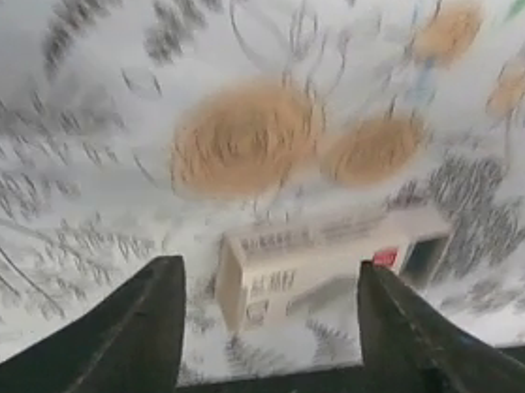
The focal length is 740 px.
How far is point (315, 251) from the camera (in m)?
0.210
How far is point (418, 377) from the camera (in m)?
0.086
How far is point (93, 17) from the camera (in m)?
0.144
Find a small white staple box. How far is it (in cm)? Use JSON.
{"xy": [281, 273], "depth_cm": 20.7}
